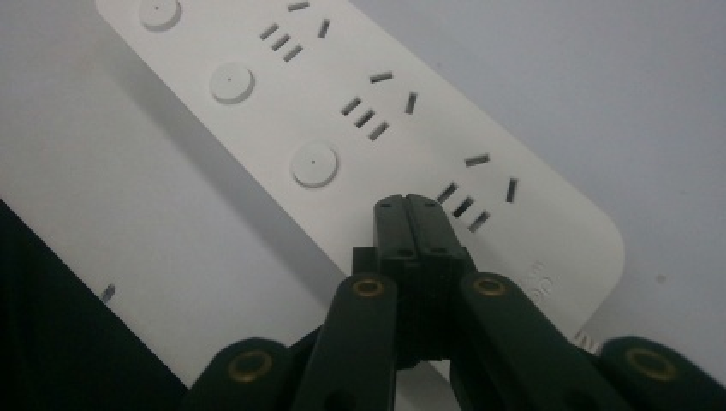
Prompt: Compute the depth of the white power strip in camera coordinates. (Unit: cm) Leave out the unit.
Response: 12

